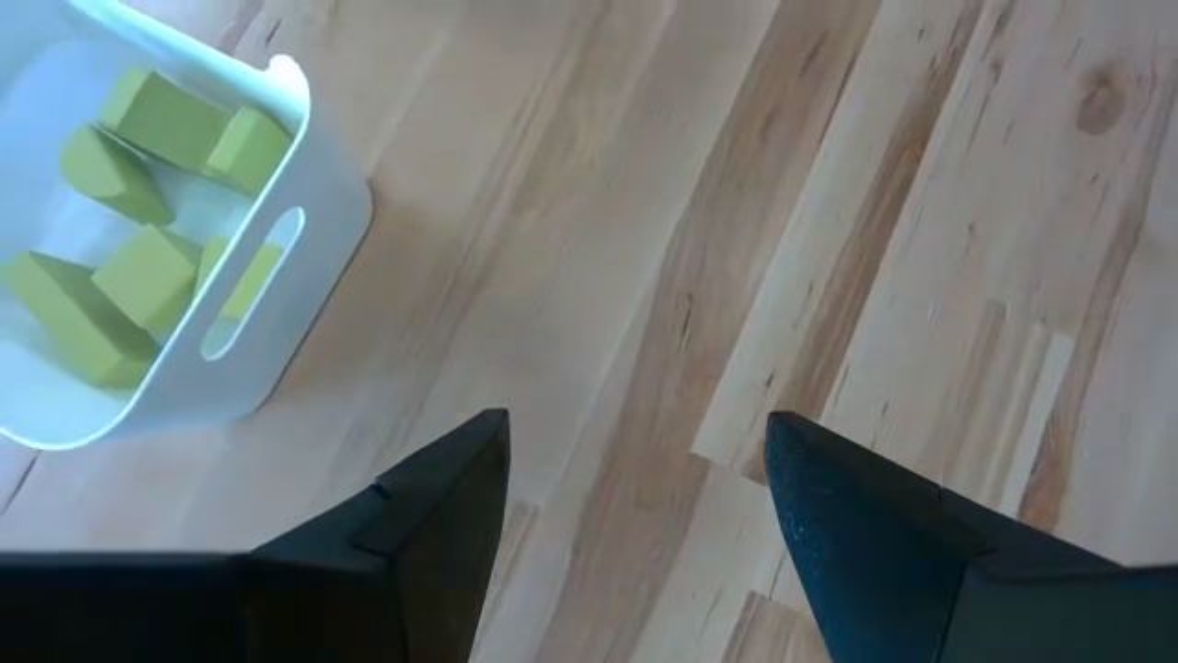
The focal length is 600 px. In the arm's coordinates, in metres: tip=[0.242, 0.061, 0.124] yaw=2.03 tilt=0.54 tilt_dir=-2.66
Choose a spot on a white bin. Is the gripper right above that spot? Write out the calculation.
White bin: at (70, 43)
Where the gripper would land: (623, 447)
Gap right in the picture ≈ -0.251 m
Gap up in the picture ≈ 0.181 m
Picture right, in the arm's axes = (cos(yaw), sin(yaw)) = (cos(2.03), sin(2.03)) = (-0.443, 0.896)
Picture up, in the arm's axes = (-sin(yaw), cos(yaw)) = (-0.896, -0.443)
Move = gap right × picture right + gap up × picture up = -0.251 × (-0.443, 0.896) + 0.181 × (-0.896, -0.443) = (-0.051, -0.305) m
New position = tip + move = (0.242, 0.061) + (-0.051, -0.305) = (0.191, -0.244) m
Distance to move = √((-0.051)² + (-0.305)²) = 0.309 m
Lined up (within 0.02 m)? 0.309 ≥ 0.02, so no
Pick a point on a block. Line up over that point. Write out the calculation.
Block: at (107, 348)
Where the gripper would land: (623, 447)
Gap right in the picture ≈ -0.192 m
Gap up in the picture ≈ 0.035 m
Picture right, in the arm's axes = (cos(yaw), sin(yaw)) = (cos(2.03), sin(2.03)) = (-0.443, 0.896)
Picture up, in the arm's axes = (-sin(yaw), cos(yaw)) = (-0.896, -0.443)
Move = gap right × picture right + gap up × picture up = -0.192 × (-0.443, 0.896) + 0.035 × (-0.896, -0.443) = (0.054, -0.188) m
New position = tip + move = (0.242, 0.061) + (0.054, -0.188) = (0.296, -0.127) m
Distance to move = √(0.054² + (-0.188)²) = 0.196 m
Lined up already (within 0.02 m)? 0.196 ≥ 0.02, so no
